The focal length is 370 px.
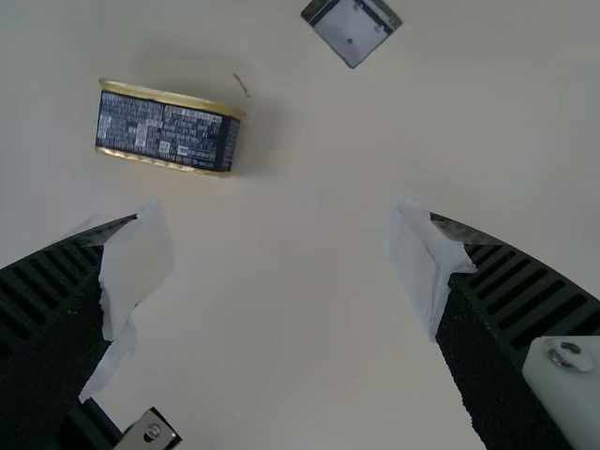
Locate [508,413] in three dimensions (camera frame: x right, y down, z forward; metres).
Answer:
(0.038, 0.035, 0.067)

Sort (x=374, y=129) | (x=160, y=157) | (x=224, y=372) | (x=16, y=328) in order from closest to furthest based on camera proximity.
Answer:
(x=16, y=328) < (x=160, y=157) < (x=374, y=129) < (x=224, y=372)

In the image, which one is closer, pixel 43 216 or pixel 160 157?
pixel 160 157

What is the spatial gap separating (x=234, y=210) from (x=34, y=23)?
0.230m

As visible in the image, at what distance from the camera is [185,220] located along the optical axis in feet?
0.992

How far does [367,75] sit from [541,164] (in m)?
0.144

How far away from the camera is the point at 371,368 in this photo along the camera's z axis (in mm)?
296

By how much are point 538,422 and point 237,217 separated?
0.844 feet

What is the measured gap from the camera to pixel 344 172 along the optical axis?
0.937ft

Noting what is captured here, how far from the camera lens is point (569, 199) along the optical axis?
0.881 ft

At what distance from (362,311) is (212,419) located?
16.1 centimetres

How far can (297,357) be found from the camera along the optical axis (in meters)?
0.302

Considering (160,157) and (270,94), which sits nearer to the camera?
(160,157)

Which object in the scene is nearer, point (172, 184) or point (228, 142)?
point (228, 142)

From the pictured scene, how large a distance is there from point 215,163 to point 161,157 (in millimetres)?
36

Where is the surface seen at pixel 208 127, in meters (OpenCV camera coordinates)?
(-0.062, -0.065, 0.246)

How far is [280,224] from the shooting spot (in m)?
0.294

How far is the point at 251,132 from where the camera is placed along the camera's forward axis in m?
0.291

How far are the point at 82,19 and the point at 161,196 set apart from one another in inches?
6.25

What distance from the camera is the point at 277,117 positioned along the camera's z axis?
0.288 metres

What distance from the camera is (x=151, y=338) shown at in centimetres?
31.5

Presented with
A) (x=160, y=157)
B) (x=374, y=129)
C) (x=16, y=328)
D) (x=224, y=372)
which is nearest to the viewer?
(x=16, y=328)

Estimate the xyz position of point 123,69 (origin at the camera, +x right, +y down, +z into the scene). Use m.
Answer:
(-0.145, -0.126, 0.298)
